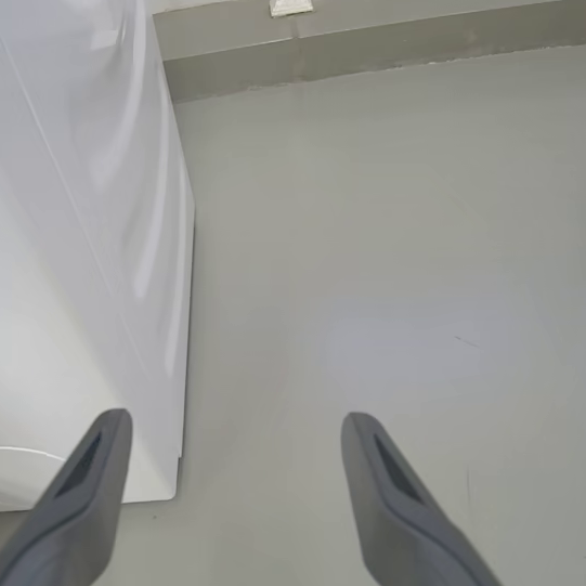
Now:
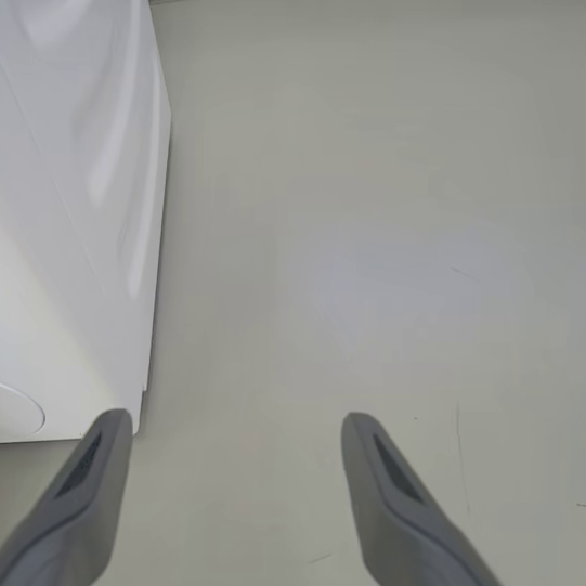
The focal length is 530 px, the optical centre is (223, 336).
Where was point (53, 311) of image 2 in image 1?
[107, 398]
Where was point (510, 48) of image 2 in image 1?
[501, 133]
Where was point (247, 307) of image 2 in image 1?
[269, 379]
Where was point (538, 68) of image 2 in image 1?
[528, 151]
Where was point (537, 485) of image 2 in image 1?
[542, 542]
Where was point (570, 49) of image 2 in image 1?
[556, 132]
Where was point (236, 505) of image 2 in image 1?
[265, 565]
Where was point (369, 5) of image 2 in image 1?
[371, 98]
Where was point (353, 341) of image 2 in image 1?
[367, 410]
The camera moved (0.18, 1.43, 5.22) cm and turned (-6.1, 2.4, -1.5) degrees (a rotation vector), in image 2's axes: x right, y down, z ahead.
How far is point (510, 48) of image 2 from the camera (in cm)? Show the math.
In image 1: (501, 133)
Lens distortion: too large to triangulate
Estimated depth ≈ 62.6 cm
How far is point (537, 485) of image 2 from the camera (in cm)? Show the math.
In image 1: (542, 542)
Lens distortion: small
Corrected for the turn = (542, 542) rotated by (6.1, -2.4, 1.5) degrees = (498, 483)
Parallax in x = 498 − 537 = -39 px
Pixels from centre = 498 − 223 = 275 px
Depth = (focal length × move right − pixels from centre × move ahead) / parallax = (530 × 0.18 − 275 × 5.22) / (-39) = (95.4 − 1435.5) / (-39) = -1340.1 / (-39) = 34.4 cm
